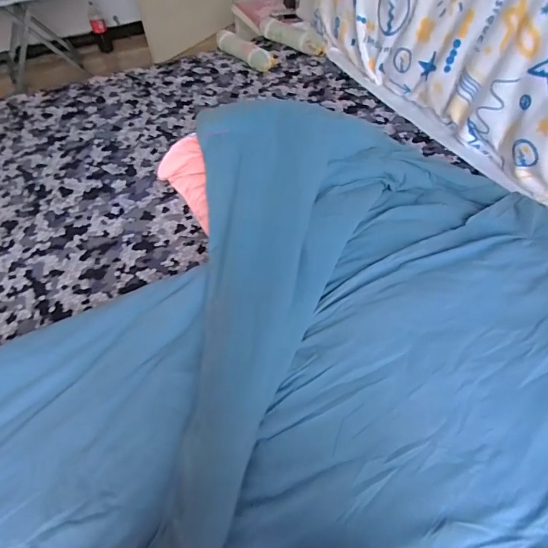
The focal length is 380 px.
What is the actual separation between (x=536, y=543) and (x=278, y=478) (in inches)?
15.24

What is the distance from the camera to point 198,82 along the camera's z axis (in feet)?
5.132

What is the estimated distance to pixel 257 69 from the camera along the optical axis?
1.606 m

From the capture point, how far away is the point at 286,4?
84.11 inches

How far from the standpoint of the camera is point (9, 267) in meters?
0.973

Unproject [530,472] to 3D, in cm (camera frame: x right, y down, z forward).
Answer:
(41.6, 32.2, 61.4)

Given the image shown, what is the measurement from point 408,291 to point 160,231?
0.663 meters

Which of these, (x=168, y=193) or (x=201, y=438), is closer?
(x=201, y=438)

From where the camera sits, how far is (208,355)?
698 mm

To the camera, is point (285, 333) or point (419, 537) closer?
point (419, 537)

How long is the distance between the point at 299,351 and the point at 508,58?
0.984 metres

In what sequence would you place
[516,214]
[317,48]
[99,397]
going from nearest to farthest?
[99,397] < [516,214] < [317,48]

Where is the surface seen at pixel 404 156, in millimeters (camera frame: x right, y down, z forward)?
(371, -334, 1076)

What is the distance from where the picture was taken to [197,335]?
73.5 centimetres

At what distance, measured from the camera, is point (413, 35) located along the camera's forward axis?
127.3 cm

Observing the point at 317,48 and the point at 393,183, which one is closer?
the point at 393,183

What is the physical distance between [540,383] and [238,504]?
0.577 meters

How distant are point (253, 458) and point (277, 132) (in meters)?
0.775

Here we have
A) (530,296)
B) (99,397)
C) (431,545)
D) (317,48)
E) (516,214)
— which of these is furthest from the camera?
(317,48)

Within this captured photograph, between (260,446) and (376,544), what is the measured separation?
0.218 metres

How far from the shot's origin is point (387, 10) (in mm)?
1333

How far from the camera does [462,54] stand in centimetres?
114.0

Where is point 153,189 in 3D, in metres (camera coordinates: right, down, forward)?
(-0.364, -0.255, 1.141)
